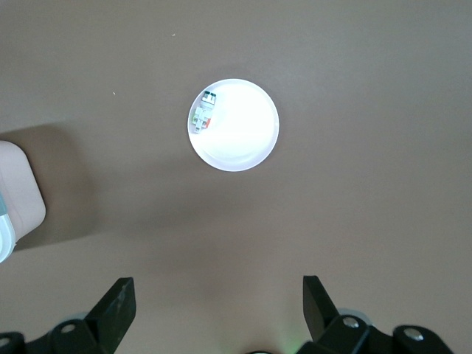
Operator: Tell me how far into the scene the plate sits, measured from the camera. Report lengths in inches.
Robot: approximately 23.4 inches
Operator: how wide would u say the plate is
Report lengths in inches.
Robot: approximately 7.3 inches
